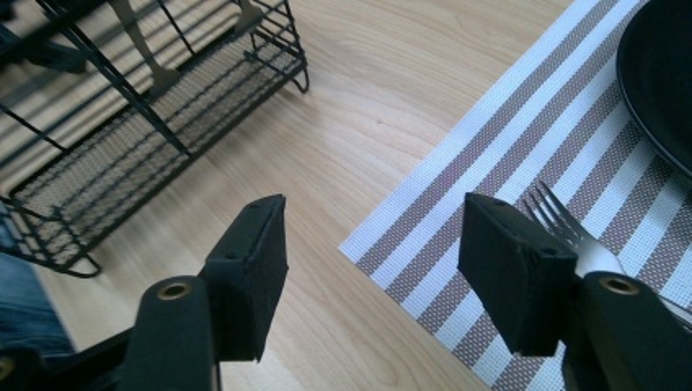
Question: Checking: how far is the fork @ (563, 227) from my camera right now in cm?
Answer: 19.3

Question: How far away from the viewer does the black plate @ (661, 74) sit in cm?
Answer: 21.8

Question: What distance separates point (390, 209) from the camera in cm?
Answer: 21.7

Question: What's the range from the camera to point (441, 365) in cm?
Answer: 17.4

